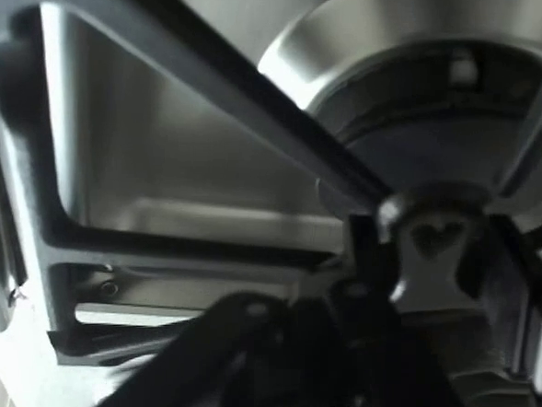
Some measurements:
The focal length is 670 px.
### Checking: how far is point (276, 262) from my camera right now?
about 202 millimetres

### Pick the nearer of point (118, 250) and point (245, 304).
point (245, 304)

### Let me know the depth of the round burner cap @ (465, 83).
about 203 millimetres

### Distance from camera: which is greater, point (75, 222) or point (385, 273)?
point (75, 222)

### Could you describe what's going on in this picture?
This is a close, slightly blurry view of a gas cooktop, with dark grate bars crossing over a shiny metal surface and a round burner at the upper right. A dark gripper reaches in from the bottom, and a metallic piece with a heart-shaped mark sits between its dark parts. The lighting is dim, with bright reflections on the metal.

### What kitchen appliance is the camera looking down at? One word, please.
Stove

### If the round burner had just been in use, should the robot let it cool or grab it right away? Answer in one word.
Cool

